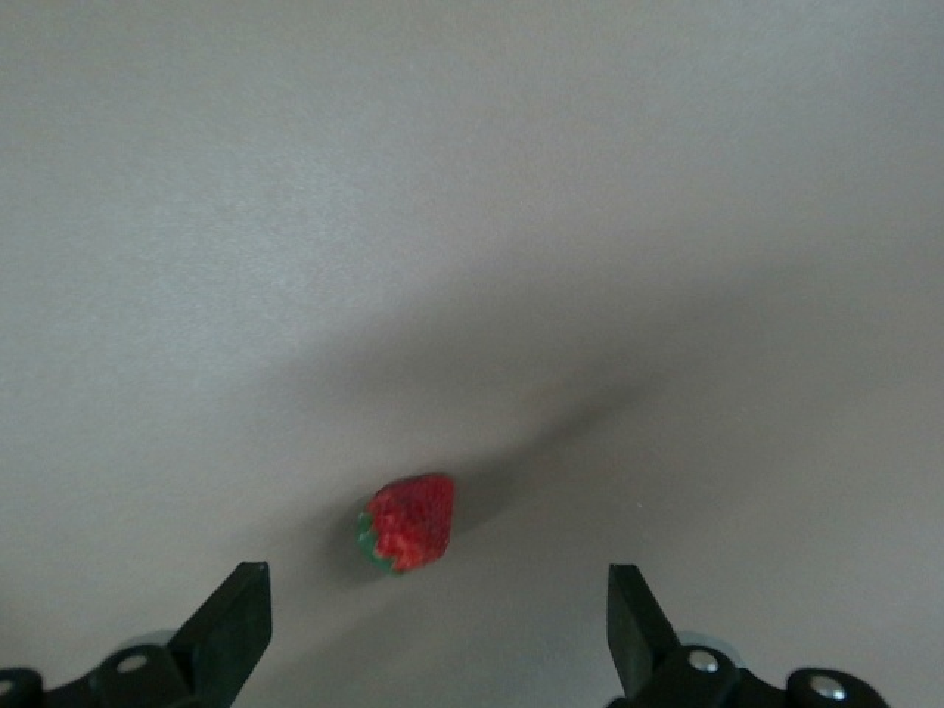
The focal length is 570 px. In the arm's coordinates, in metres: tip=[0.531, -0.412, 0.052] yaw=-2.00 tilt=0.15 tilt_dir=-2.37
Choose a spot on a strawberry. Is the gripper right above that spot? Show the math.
Strawberry: at (404, 524)
Where the gripper would land: (433, 529)
Offset right in the picture ≈ -0.010 m
Offset up in the picture ≈ 0.002 m
Picture right, in the arm's axes = (cos(yaw), sin(yaw)) = (cos(-2.00), sin(-2.00)) = (-0.416, -0.909)
Picture up, in the arm's axes = (-sin(yaw), cos(yaw)) = (0.909, -0.416)
Move = offset right × picture right + offset up × picture up = -0.010 × (-0.416, -0.909) + 0.002 × (0.909, -0.416) = (0.006, 0.008) m
Goal = tip + move = (0.531, -0.412) + (0.006, 0.008) = (0.537, -0.404) m
Length of the move = √(0.006² + 0.008²) = 0.010 m
Lined up (within 0.02 m)? 0.010 < 0.02, so yes
